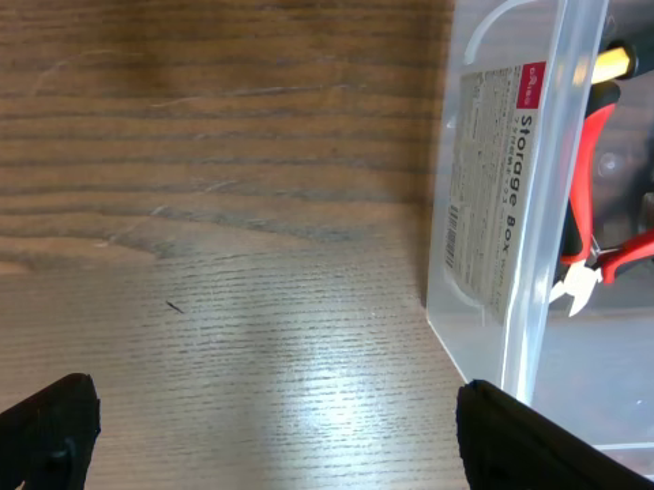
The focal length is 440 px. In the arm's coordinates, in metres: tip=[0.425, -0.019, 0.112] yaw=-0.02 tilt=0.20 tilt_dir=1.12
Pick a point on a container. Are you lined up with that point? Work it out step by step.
Container: pixel (608, 368)
Spot straight below the gripper: (255, 248)
Gap right in the image: about 0.198 m
Gap up in the image: about -0.072 m
Image right, in the arm's axes = (cos(yaw), sin(yaw)) = (cos(-0.02), sin(-0.02)) = (1.000, -0.020)
Image up, in the arm's axes = (-sin(yaw), cos(yaw)) = (0.020, 1.000)
Move = gap right * image right + gap up * image up = 0.198 * (1.000, -0.020) + (-0.072) * (0.020, 1.000) = (0.197, -0.076) m
Goal = tip + move = (0.425, -0.019) + (0.197, -0.076) = (0.622, -0.095) m
Length of the move = sqrt(0.197^2 + (-0.076)^2) = 0.211 m
Lined up (within 0.02 m)? 0.211 >= 0.02, so no
